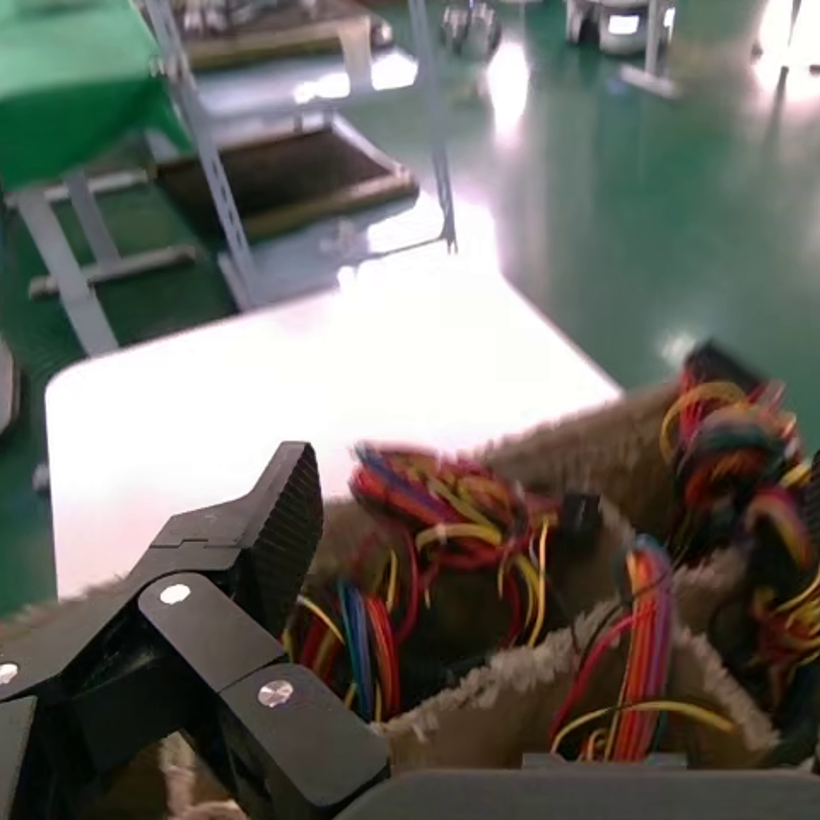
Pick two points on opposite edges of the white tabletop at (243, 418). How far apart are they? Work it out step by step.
Real span ≈ 57.6 cm
Opposite edges: (51, 488), (538, 312)
Span in the image = √((538 − 51)² + (488 − 312)²) = 518 px
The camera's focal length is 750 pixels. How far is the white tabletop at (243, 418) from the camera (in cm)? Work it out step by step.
Depth = focal length × real span / span in the image = 750 × 57.6 / 518 = 83.4 cm
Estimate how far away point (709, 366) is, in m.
0.39
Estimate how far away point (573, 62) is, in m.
4.00
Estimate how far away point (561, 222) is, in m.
2.67
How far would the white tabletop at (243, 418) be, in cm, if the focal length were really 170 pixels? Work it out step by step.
Depth = focal length × real span / span in the image = 170 × 57.6 / 518 = 18.9 cm
